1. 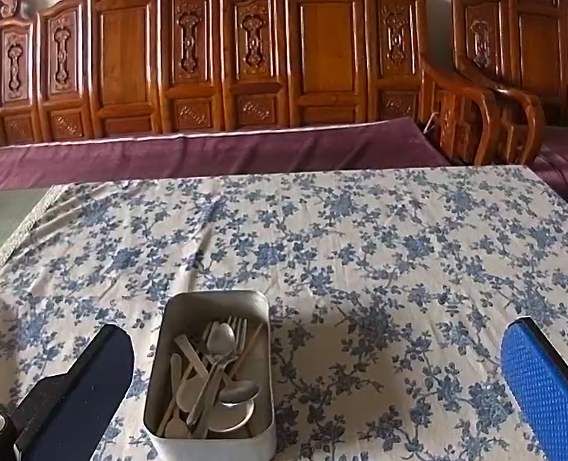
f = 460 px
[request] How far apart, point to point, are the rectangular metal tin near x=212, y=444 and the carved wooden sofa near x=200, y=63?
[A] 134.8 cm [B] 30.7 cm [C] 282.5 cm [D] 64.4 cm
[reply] A
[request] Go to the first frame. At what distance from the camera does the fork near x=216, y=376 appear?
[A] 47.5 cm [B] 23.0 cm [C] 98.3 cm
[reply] A
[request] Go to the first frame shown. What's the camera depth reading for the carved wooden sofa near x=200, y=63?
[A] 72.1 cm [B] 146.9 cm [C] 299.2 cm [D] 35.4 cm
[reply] B
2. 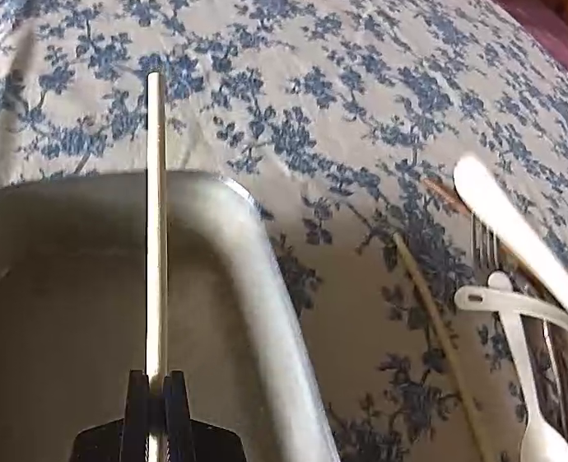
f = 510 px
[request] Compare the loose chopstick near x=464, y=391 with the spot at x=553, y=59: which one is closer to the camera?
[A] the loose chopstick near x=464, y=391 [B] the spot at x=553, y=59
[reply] A
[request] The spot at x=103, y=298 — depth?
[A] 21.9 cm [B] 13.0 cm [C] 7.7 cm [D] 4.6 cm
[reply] A
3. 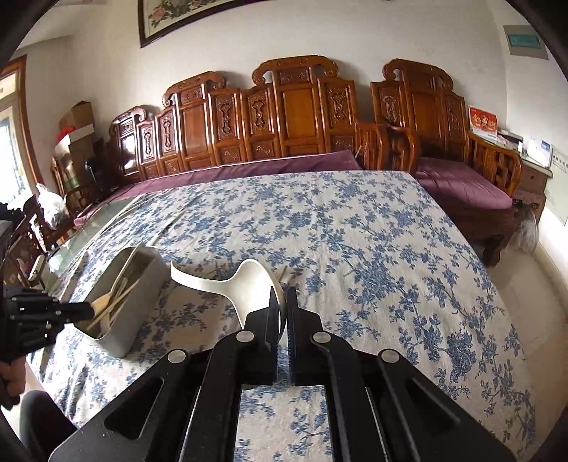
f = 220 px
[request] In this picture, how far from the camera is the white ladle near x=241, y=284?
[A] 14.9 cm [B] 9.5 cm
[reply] A
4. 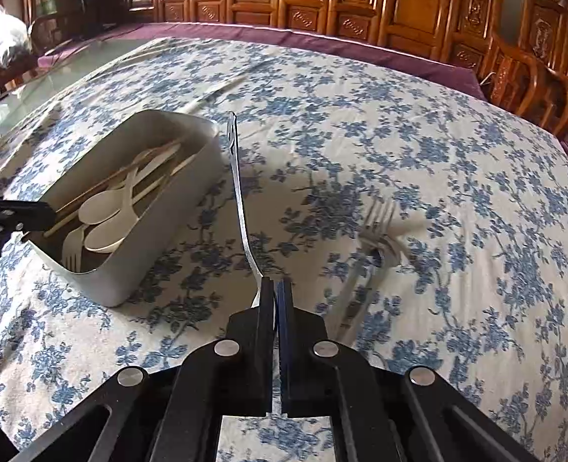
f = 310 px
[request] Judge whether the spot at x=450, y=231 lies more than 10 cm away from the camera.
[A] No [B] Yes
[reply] B
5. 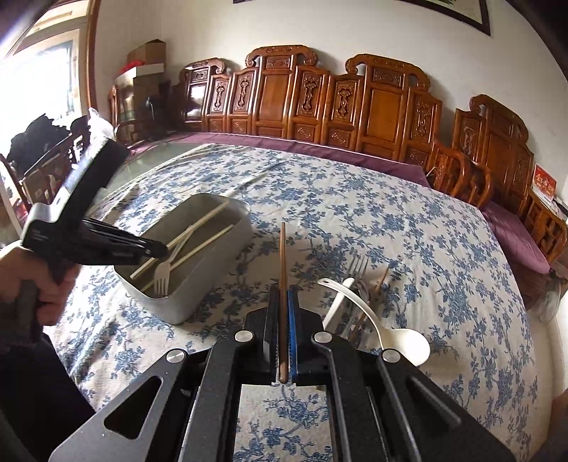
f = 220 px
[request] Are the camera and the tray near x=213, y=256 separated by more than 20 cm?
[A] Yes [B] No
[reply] A
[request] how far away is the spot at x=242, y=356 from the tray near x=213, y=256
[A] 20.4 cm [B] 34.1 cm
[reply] A
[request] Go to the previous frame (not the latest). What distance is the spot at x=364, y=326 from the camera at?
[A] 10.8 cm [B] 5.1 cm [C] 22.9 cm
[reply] C
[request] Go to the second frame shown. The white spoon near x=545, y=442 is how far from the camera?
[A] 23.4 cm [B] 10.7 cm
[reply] A
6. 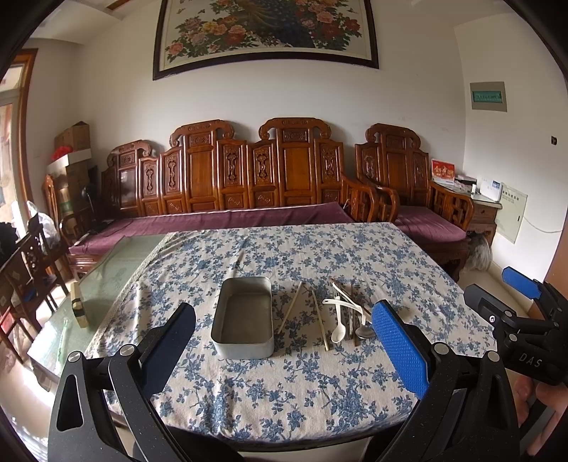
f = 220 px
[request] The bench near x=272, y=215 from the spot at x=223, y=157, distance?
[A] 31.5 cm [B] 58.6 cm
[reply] B
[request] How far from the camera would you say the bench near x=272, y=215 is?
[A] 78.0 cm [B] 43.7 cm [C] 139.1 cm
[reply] C
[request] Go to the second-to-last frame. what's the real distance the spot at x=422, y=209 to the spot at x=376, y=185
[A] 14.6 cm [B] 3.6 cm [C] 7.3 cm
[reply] A
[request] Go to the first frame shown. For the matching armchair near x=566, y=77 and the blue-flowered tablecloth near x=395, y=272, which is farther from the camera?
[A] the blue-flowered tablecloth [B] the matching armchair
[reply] B
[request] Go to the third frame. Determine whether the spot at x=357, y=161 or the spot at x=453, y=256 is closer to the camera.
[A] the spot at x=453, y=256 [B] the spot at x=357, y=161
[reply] A
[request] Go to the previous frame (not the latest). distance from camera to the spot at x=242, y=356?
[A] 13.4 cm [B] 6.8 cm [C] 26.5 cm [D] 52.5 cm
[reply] B
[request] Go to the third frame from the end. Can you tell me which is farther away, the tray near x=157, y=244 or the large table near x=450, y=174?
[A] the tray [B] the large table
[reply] B
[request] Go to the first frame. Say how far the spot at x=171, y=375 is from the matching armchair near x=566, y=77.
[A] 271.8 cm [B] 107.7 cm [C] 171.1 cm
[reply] C
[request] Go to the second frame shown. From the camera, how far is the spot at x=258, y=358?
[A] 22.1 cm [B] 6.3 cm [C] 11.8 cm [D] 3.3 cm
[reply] A
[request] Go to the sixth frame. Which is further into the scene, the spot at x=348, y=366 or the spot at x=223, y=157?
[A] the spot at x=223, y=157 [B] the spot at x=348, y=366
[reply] A
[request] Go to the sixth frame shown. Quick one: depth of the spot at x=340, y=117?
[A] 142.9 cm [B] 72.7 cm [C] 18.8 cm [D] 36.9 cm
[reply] A
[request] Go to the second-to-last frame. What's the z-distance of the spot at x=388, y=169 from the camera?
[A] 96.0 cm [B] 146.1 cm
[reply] A
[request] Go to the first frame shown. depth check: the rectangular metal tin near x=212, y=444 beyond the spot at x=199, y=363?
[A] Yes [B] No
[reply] B
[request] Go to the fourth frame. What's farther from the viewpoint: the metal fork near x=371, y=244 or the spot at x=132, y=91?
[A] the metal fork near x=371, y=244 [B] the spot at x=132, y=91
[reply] B
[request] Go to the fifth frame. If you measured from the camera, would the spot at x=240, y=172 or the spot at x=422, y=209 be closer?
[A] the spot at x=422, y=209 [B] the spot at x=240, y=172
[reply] A
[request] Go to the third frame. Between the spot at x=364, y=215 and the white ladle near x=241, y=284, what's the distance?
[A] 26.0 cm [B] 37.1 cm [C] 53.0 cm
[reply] B
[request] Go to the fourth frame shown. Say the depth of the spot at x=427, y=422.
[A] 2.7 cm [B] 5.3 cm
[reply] B
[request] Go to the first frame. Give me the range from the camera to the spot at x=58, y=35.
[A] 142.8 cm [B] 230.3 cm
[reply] A
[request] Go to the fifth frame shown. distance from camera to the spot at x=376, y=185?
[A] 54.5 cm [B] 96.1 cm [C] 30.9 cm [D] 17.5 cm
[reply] A
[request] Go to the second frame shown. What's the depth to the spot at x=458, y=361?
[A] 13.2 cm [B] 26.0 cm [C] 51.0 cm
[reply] B
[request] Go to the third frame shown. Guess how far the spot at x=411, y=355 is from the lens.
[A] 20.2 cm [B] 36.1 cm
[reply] A
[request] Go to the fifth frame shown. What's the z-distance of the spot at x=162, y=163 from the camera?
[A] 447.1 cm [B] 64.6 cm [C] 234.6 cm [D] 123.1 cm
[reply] B
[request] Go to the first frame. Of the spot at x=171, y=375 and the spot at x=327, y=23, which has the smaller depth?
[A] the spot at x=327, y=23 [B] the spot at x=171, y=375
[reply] B
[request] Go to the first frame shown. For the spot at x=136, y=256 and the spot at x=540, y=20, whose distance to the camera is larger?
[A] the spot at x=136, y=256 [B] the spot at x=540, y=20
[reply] B
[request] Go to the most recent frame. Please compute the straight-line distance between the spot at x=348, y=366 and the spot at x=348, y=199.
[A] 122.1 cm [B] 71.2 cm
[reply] A
